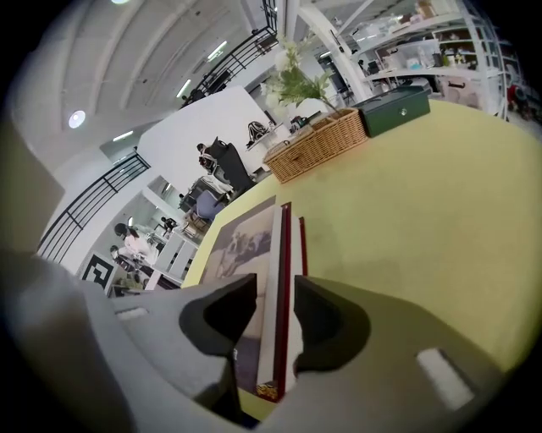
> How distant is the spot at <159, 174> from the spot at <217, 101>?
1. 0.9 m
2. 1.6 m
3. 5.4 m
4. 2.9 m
4. 2.9 m
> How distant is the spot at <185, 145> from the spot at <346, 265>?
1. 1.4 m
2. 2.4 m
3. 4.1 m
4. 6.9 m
3. 4.1 m
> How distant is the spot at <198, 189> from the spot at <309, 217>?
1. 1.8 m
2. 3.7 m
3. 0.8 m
2. 3.7 m
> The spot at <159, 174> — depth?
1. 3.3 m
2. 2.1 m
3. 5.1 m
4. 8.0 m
1. 3.3 m
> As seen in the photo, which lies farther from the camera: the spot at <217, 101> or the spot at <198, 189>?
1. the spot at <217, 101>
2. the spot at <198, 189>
2. the spot at <198, 189>
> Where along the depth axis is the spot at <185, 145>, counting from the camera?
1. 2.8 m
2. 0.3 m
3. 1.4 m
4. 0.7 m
1. 2.8 m
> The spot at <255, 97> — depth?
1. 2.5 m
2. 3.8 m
2. 3.8 m
